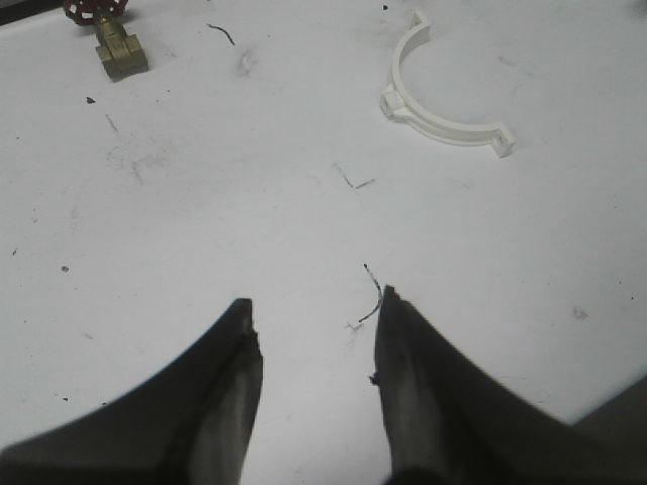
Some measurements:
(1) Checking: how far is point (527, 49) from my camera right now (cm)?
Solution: Depth: 44.7 centimeters.
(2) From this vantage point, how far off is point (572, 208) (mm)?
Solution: Roughly 376 millimeters from the viewpoint.
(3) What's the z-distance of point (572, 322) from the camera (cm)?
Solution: Looks like 33.7 centimeters.
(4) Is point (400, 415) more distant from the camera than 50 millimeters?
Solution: Yes.
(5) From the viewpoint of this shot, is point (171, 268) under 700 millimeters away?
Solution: Yes.
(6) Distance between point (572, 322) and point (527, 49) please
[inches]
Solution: 9.8 inches or so.
